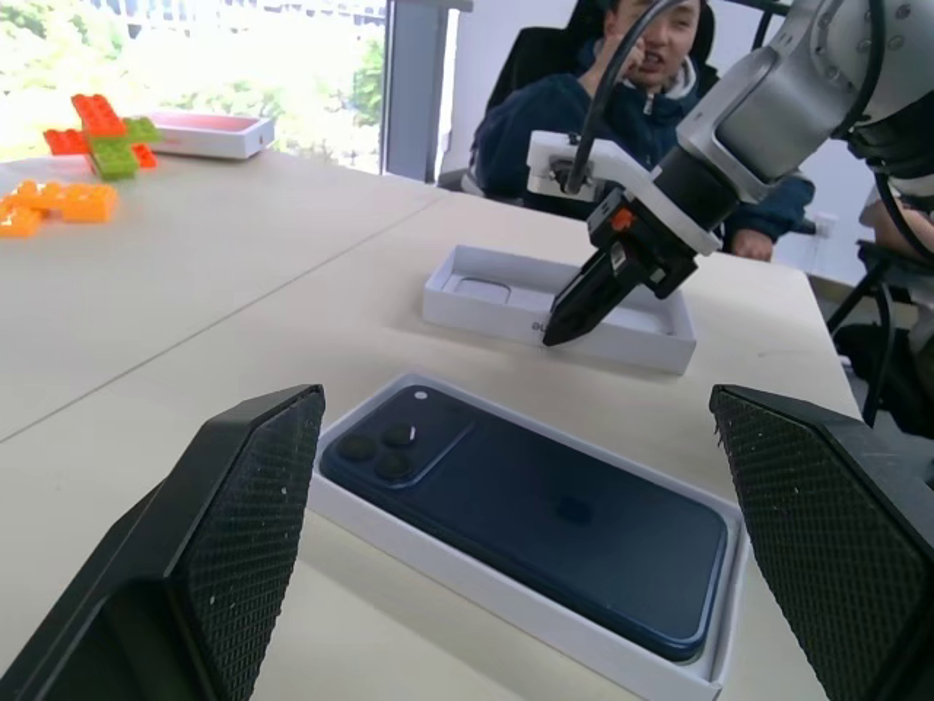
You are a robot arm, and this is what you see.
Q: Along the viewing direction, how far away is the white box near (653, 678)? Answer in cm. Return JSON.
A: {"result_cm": 18.1}
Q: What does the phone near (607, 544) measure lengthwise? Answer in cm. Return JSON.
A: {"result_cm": 15.5}
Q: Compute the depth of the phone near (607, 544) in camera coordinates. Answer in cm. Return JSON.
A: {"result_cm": 21.6}
